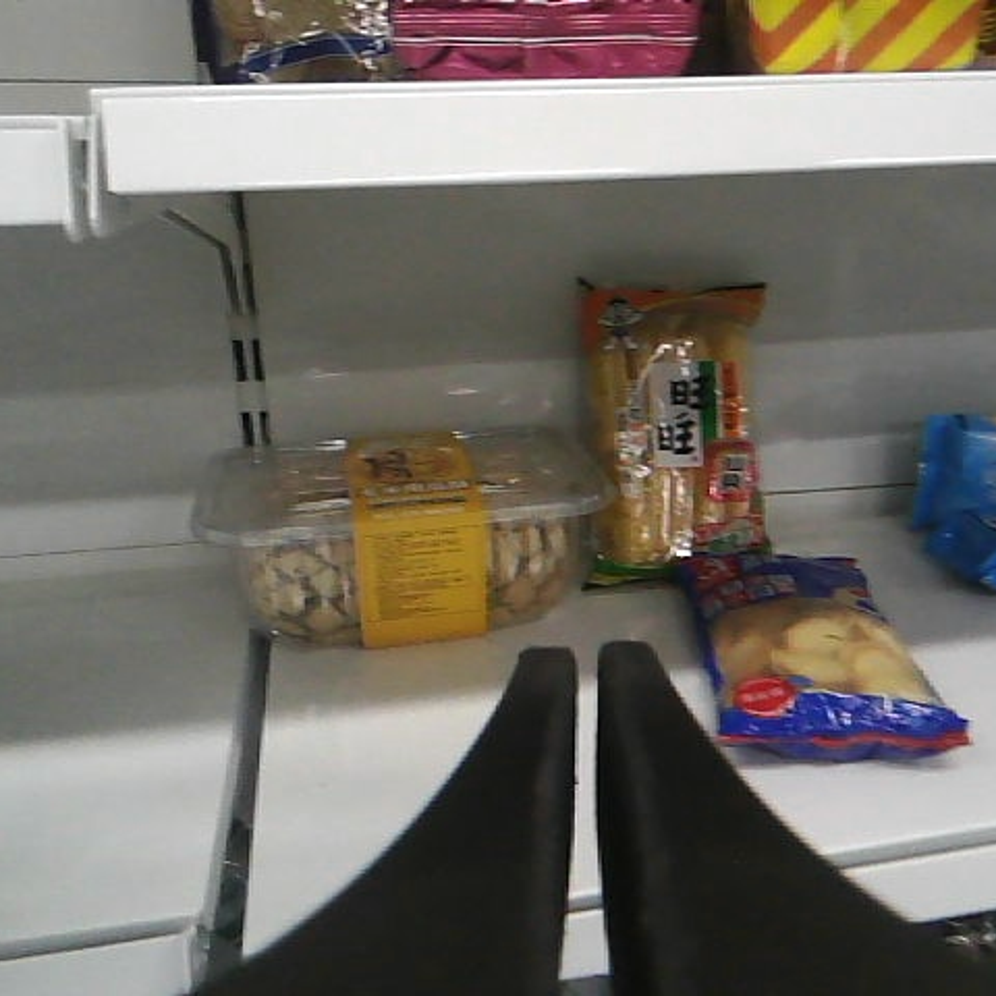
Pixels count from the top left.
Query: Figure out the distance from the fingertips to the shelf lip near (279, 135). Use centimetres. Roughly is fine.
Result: 25 cm
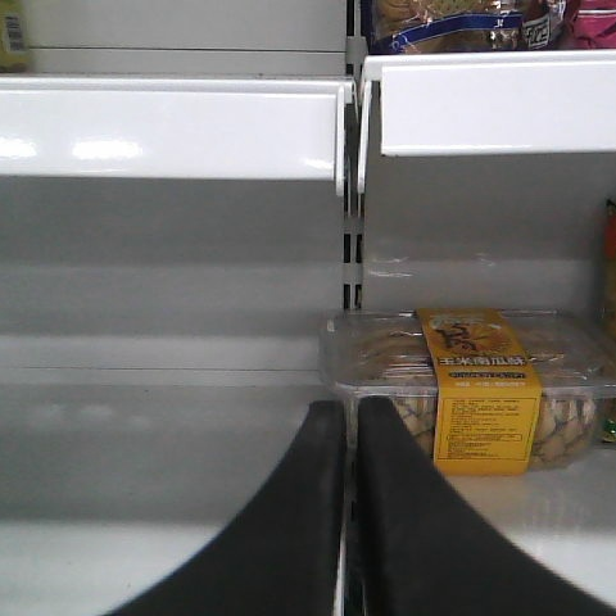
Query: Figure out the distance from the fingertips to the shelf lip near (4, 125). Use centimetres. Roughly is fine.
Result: 17 cm
